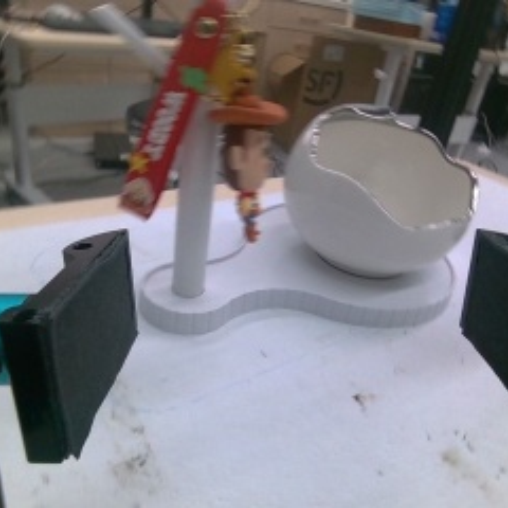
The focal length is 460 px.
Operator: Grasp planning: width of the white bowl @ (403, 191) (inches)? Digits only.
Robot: 4.9
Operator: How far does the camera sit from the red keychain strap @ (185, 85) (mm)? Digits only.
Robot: 211
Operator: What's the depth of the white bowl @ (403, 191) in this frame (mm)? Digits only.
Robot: 376
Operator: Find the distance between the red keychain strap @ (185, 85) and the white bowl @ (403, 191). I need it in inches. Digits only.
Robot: 8.9
